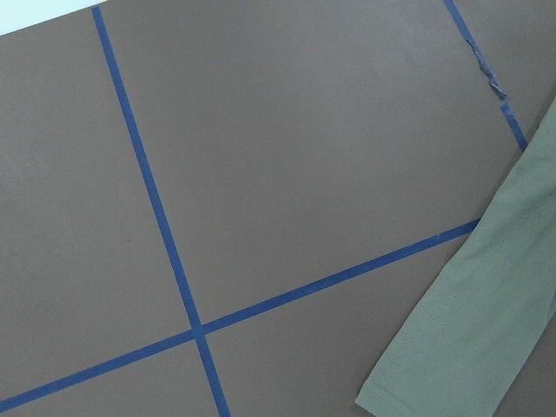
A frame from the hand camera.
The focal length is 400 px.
Pixel (441, 380) is at a depth of 39.1 centimetres.
The range from the camera to pixel (348, 28) is 47.3 centimetres.
The distance from the camera to pixel (235, 13) is 47.6 centimetres.
From the lens, pixel (140, 104) is about 45.1 centimetres away.
In camera coordinates, pixel (101, 265) has a depth of 41.4 centimetres.
